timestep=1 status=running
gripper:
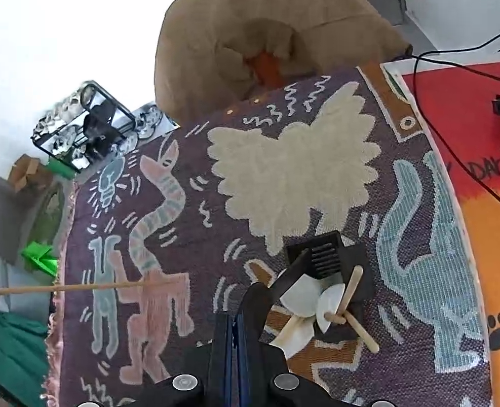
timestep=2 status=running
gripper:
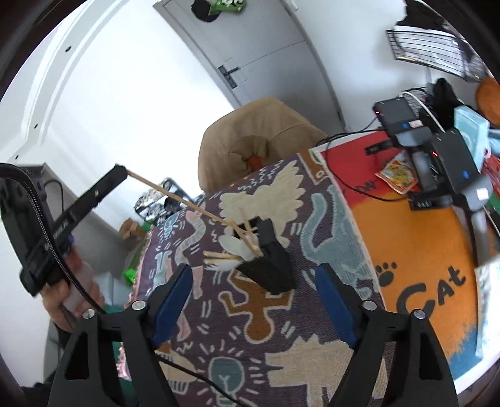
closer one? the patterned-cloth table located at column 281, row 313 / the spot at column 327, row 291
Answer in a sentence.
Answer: Weighing the patterned-cloth table located at column 281, row 313 against the spot at column 327, row 291 for camera distance, the nearer is the spot at column 327, row 291.
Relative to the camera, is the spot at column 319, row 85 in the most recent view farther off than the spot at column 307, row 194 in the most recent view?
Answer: Yes.
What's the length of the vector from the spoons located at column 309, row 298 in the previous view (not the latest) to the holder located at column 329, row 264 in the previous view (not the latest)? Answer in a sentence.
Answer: The actual distance between the spoons located at column 309, row 298 in the previous view (not the latest) and the holder located at column 329, row 264 in the previous view (not the latest) is close to 3.1 cm.
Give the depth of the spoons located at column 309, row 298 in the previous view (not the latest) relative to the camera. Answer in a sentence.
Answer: Measured from the camera, the spoons located at column 309, row 298 in the previous view (not the latest) is 20.9 cm away.
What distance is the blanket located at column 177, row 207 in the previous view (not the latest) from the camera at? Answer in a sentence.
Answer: The blanket located at column 177, row 207 in the previous view (not the latest) has a depth from the camera of 48.4 cm.
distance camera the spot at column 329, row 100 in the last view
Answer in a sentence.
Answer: From where the picture was taken, the spot at column 329, row 100 in the last view is about 141.8 cm away.
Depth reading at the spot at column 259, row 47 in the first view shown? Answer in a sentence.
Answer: The spot at column 259, row 47 in the first view shown appears at a camera distance of 59.9 cm.
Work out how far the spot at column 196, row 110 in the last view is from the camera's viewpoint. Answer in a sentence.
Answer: Along the camera's viewing axis, the spot at column 196, row 110 in the last view is 148.7 cm out.
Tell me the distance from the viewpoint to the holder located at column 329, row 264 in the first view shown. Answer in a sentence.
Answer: From where the picture was taken, the holder located at column 329, row 264 in the first view shown is about 22.2 cm away.
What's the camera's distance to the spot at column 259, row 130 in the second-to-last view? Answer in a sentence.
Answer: The scene depth at the spot at column 259, row 130 in the second-to-last view is 47.7 cm.
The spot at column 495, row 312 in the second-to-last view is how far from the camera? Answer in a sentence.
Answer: By my estimate, the spot at column 495, row 312 in the second-to-last view is 23.7 cm from the camera.
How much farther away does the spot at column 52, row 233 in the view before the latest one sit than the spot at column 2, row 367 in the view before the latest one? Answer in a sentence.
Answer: The spot at column 52, row 233 in the view before the latest one is more remote from the camera than the spot at column 2, row 367 in the view before the latest one by 90.1 cm.
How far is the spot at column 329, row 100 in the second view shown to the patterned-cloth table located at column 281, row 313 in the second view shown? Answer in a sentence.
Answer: The spot at column 329, row 100 in the second view shown and the patterned-cloth table located at column 281, row 313 in the second view shown are 176.8 cm apart.
